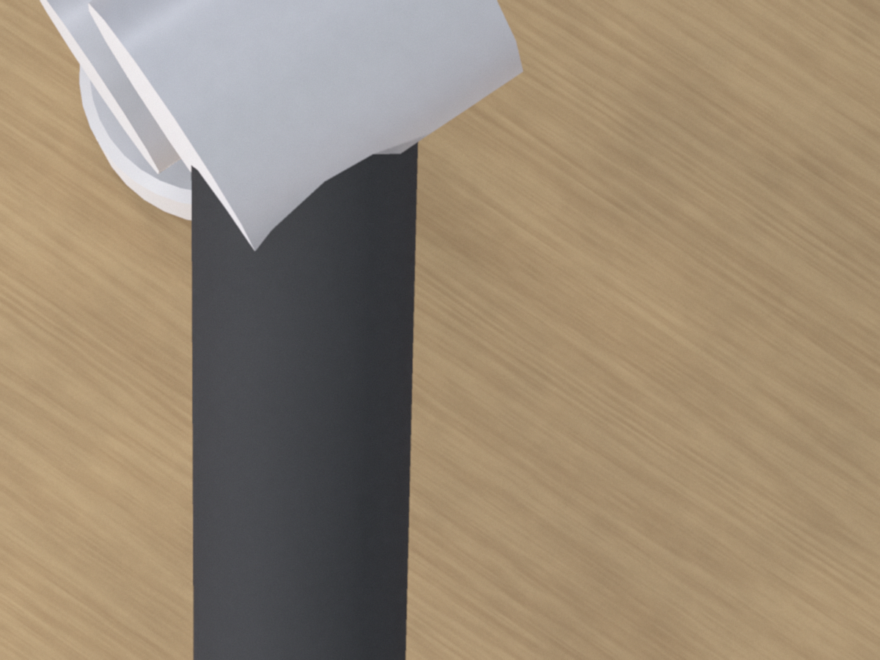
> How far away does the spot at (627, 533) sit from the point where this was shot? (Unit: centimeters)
91.0 centimeters
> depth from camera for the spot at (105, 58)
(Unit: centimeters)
79.8 centimeters
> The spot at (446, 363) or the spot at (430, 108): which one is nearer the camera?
the spot at (430, 108)
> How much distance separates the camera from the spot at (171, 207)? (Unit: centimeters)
91.3 centimeters
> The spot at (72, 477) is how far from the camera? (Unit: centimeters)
91.4 centimeters
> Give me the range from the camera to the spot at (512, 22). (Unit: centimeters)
94.2 centimeters
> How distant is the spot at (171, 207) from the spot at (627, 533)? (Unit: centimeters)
19.3 centimeters
